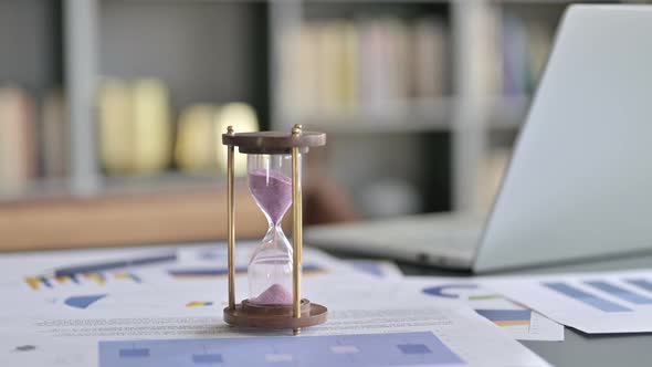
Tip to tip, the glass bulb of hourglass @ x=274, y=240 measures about eleven centimetres.
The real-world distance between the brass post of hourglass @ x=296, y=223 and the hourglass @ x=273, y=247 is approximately three centimetres.
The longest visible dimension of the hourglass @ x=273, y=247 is fourteen centimetres.
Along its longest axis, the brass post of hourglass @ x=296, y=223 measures fifteen centimetres.
